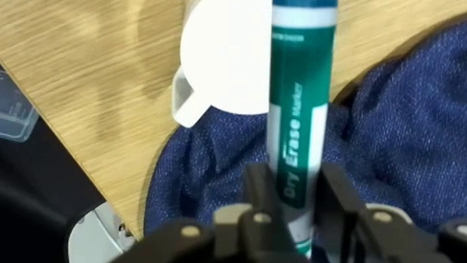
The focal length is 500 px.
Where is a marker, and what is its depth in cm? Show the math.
Location: (300, 119)
Edge pixels: (268, 122), (325, 125)
Apparent size = √((325 − 268)² + (125 − 122)²) = 57 px
Real size ≈ 1.7 cm
Depth = focal length × real size / apparent size = 500 × 1.7 / 57 = 14.9 cm
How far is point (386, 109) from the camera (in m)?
0.41
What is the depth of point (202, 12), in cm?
27.3
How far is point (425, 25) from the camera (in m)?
0.39
